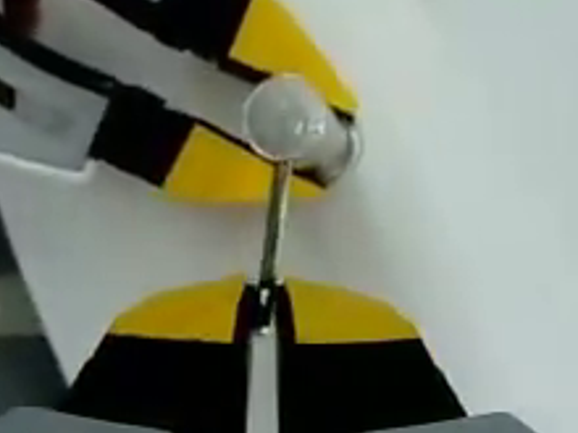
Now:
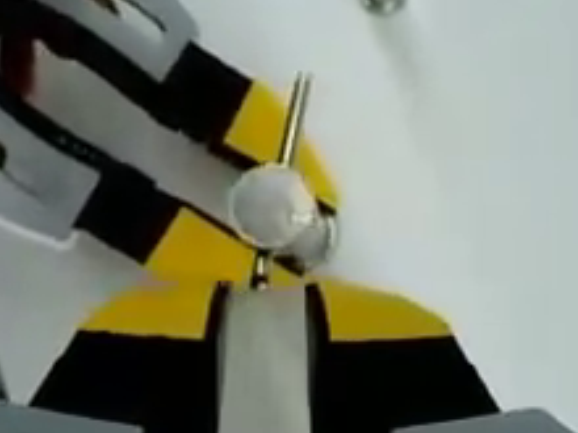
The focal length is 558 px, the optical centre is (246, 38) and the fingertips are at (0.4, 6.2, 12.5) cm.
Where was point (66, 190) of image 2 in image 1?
[77, 120]
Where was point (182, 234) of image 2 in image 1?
[197, 153]
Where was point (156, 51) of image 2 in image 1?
out of view
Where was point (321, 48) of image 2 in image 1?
out of view
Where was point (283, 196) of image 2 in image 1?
[296, 106]
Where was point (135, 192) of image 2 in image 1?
[145, 115]
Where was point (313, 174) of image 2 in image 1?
[326, 80]
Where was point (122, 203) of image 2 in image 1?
[133, 127]
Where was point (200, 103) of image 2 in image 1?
[203, 20]
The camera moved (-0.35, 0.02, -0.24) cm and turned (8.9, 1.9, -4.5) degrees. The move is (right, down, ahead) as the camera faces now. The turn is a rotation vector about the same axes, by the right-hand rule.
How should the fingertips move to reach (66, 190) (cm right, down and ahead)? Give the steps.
Match in image 1: (77, 120)
Lens distortion: too large to triangulate
Estimated depth ≈ 13.3 cm
Right of the camera ≈ -4.6 cm
Down from the camera ≈ 3.9 cm
From the fingertips = (right, down, depth) - fingertips = (-4.6, 3.9, 13.3) - (0.4, 6.2, 12.5) = (-5.0, -2.3, 0.8) cm
Would the fingertips close on that exact spot? no
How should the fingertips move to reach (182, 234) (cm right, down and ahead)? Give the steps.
Match in image 1: (197, 153)
Lens distortion: too large to triangulate
Estimated depth ≈ 13.9 cm
Right of the camera ≈ -1.7 cm
Down from the camera ≈ 5.2 cm
From the fingertips = (right, down, depth) - fingertips = (-1.7, 5.2, 13.9) - (0.4, 6.2, 12.5) = (-2.1, -1.0, 1.4) cm
Would the fingertips close on that exact spot? maybe
